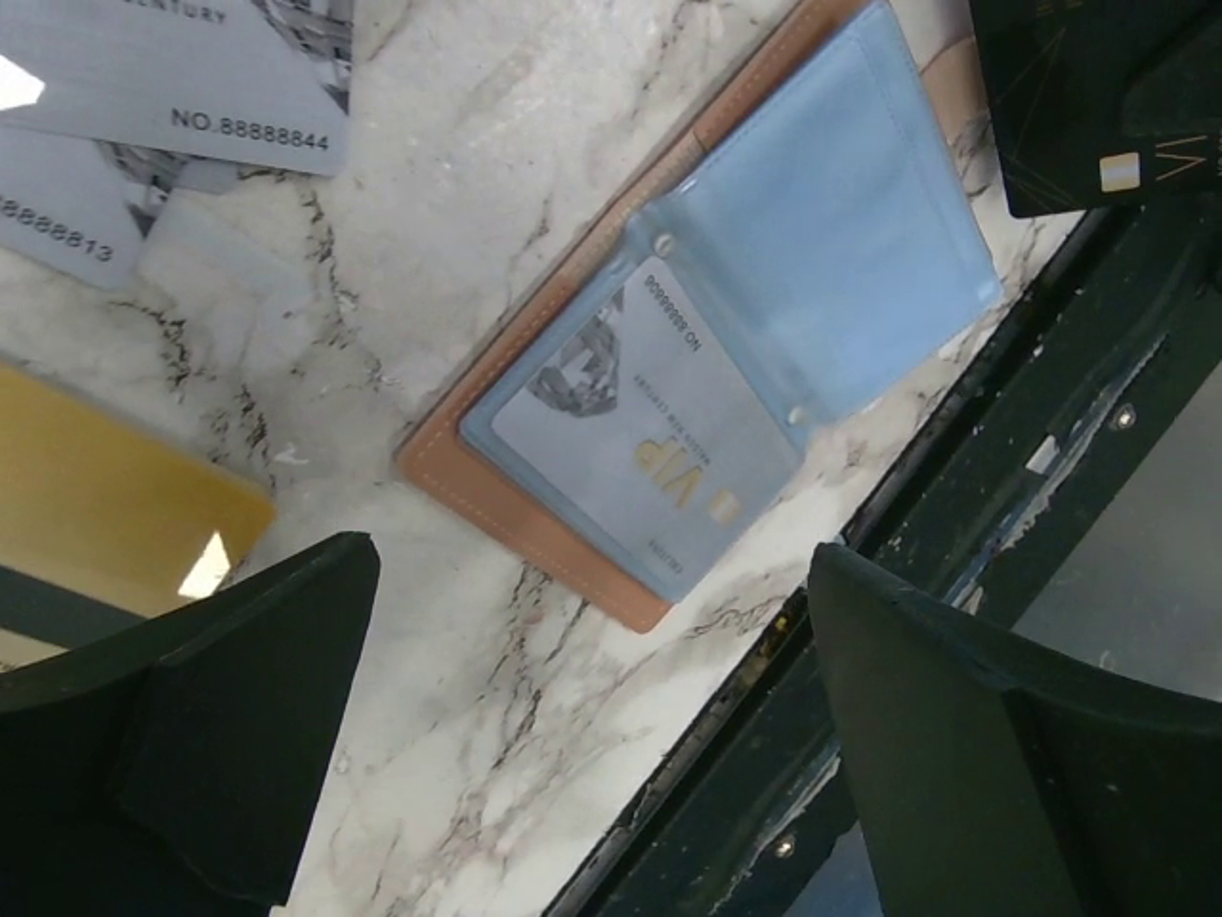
If the image is given a quarter turn clockwise, would the silvery-grey VIP card at [83, 201] end up above or below the black card at [1104, 104]?
above

If the silvery-grey VIP card at [83, 201] drifted to the right in the image, would it gain clearance from the thin card at [638, 430]?
no

If the robot finishes with the black card at [1104, 104] and moves on to the thin card at [638, 430], is its sideways motion in the image to the right or left?
left

Leaving out the nearer of the thin card at [638, 430] and the silvery-grey VIP card at [83, 201] to the camera, is the thin card at [638, 430] the one left?
yes

